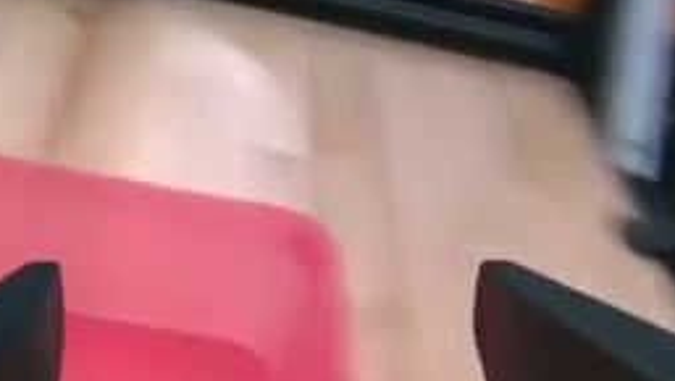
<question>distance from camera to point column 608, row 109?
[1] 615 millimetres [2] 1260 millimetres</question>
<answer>[1]</answer>
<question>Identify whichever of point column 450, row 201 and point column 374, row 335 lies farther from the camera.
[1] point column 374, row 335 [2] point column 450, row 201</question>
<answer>[2]</answer>
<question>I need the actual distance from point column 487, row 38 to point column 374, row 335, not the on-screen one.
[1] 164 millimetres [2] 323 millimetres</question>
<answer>[2]</answer>
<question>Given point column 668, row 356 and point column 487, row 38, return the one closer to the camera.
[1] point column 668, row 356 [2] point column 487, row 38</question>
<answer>[1]</answer>
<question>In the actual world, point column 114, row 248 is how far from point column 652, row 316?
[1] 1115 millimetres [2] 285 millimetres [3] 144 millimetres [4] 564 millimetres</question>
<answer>[2]</answer>
